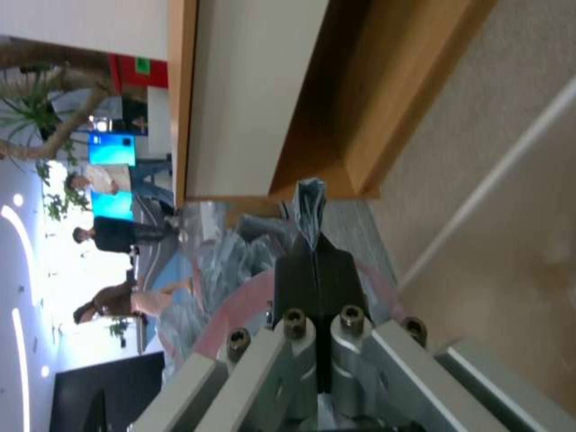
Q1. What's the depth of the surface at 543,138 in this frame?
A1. It's 386 mm away.

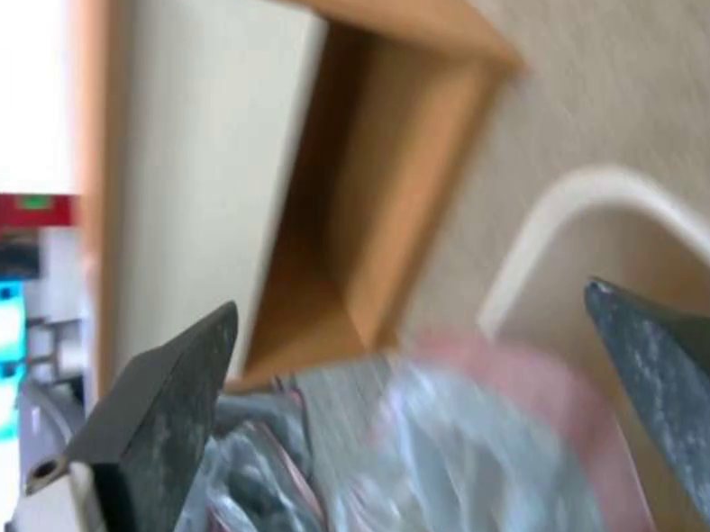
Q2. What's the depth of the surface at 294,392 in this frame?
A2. It's 1049 mm away.

